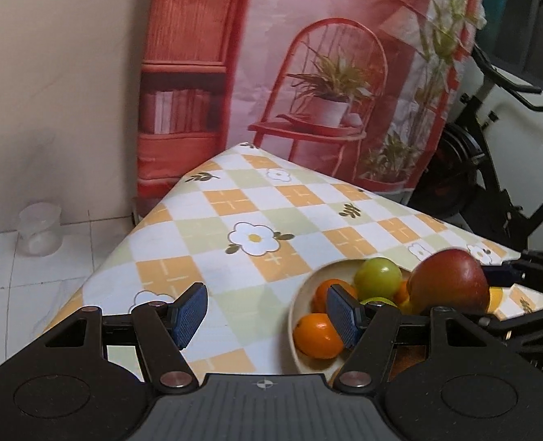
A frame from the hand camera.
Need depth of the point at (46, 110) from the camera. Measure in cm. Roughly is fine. 68cm.
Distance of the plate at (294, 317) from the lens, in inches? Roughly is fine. 9in.
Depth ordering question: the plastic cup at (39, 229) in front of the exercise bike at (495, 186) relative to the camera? Yes.
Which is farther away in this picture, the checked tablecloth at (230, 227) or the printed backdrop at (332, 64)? The printed backdrop.
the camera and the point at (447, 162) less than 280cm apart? Yes.
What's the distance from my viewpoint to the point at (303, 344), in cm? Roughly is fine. 20cm.
